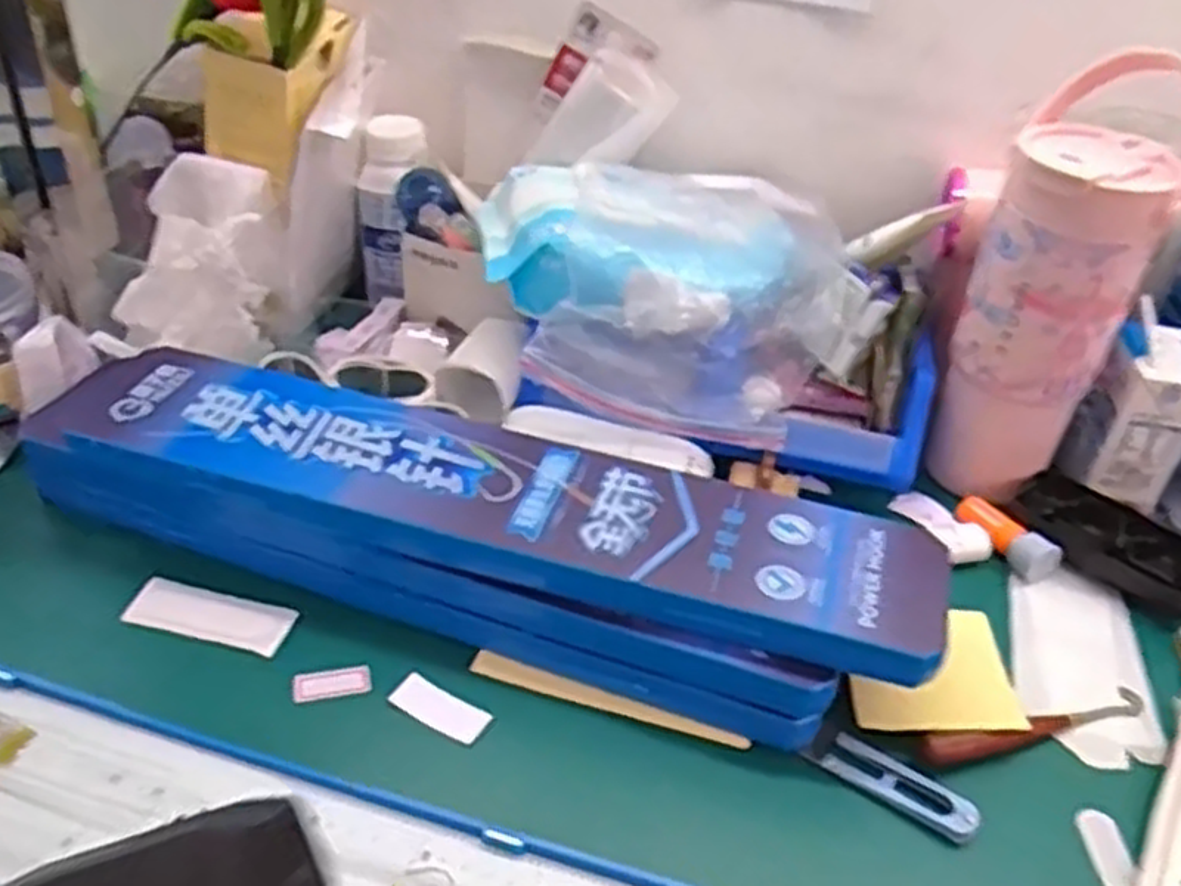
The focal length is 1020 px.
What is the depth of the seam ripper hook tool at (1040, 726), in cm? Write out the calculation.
Edges: (920, 756), (1143, 701)
Real size parallel to the image plane ≈ 11.1 cm
Size in pixels = sqrt((1143 - 920)^2 + (756 - 701)^2) = 230 px
Depth = focal length * real size / size in pixels = 1020 * 11.1 / 230 = 49.2 cm
